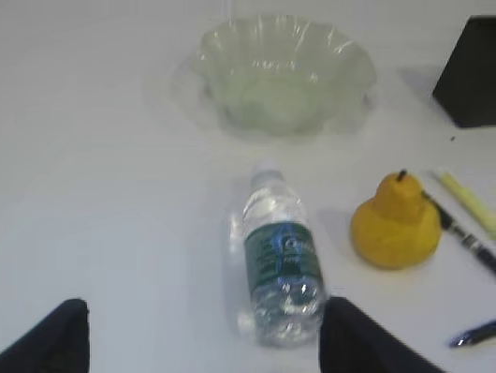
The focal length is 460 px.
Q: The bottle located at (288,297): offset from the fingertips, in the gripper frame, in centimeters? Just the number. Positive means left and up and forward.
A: (-6.4, -11.0, 19.4)
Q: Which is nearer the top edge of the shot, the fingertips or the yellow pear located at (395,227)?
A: the yellow pear located at (395,227)
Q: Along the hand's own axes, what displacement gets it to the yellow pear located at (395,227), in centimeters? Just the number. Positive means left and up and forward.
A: (-16.3, -8.1, 25.9)
